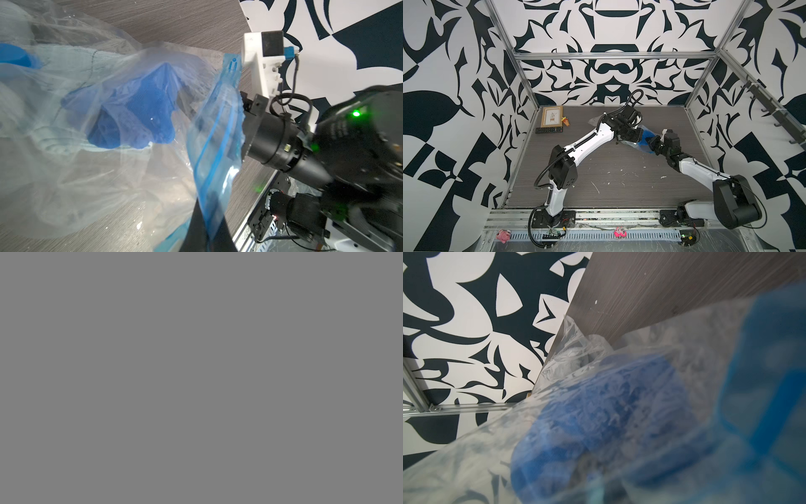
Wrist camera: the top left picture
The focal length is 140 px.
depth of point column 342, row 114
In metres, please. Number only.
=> 0.100
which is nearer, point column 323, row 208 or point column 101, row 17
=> point column 323, row 208
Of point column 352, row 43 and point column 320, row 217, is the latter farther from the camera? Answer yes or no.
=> no
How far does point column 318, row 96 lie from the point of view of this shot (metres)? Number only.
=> 0.474
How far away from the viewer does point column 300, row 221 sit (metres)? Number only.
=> 0.302
